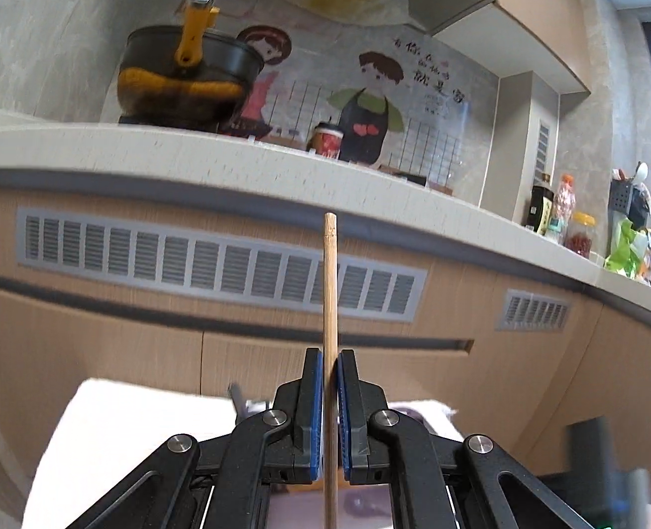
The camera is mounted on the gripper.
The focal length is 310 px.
### How far away does pixel <397, 326> sit from the point where this was shot?
0.433 m.

### Measure how much further back pixel <470, 334> is relative to pixel <224, 201>.
0.149 m.

### Camera-to-pixel <132, 368> range?
0.347 m.

### Does the camera see pixel <155, 212> at a greater distance than pixel <322, 91>?
Nope.

### Let me know the depth of pixel <538, 98>.
0.827 m.

### Give me the direct distance from pixel <538, 98> to pixel <322, 91>.
0.824 m.

